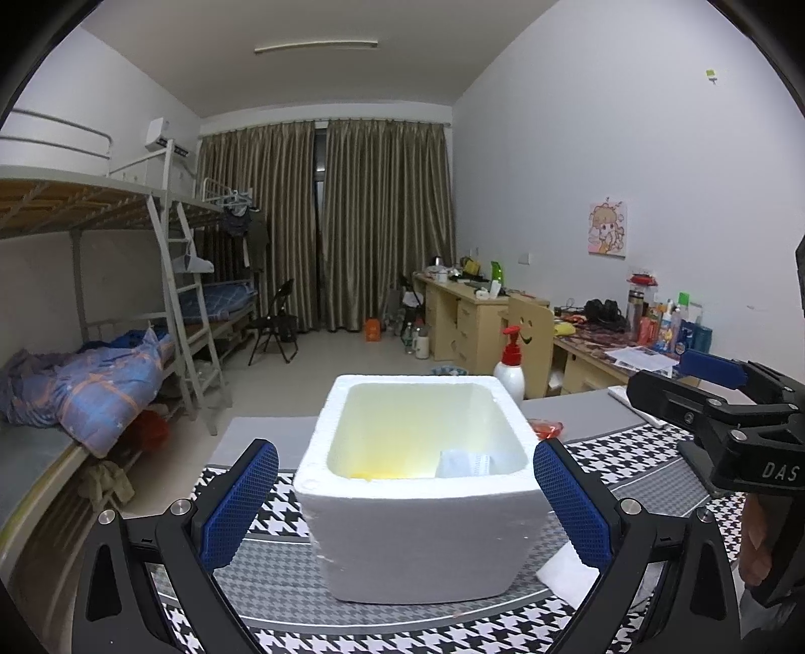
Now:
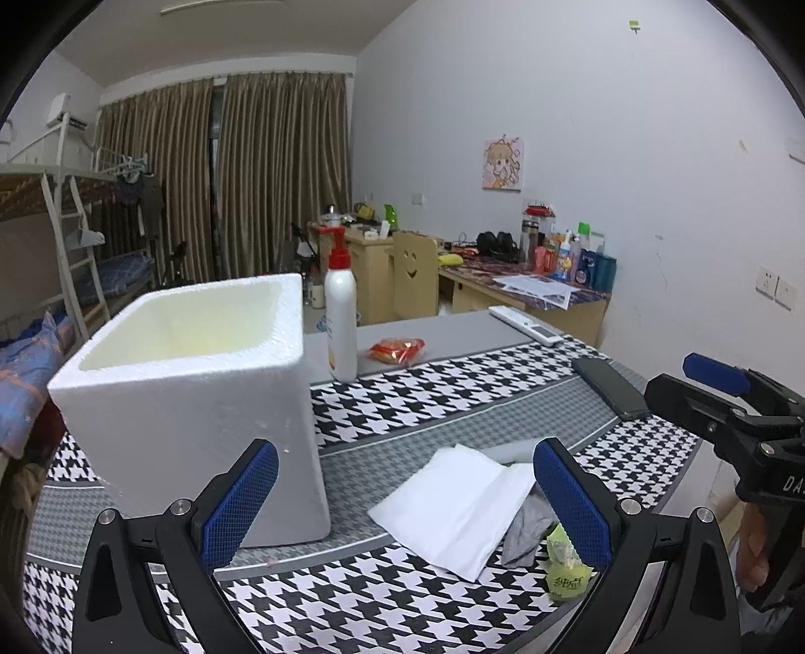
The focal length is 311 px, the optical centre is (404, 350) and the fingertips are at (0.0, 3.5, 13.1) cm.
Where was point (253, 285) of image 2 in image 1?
[459, 386]
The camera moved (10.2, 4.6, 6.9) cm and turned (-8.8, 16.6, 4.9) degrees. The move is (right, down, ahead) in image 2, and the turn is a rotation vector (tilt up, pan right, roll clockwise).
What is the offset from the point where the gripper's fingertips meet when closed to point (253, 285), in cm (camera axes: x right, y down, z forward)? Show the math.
Same point in image 1: (459, 386)
Lens distortion: too large to triangulate
Estimated depth ~ 25.7 cm
Right of the camera ~ -14.0 cm
Down from the camera ~ -5.9 cm
Offset = (right, down, depth) - fingertips = (-14.0, -5.9, 25.7) - (0.0, 3.5, 13.1) = (-14.0, -9.4, 12.6) cm
Between the fingers? no
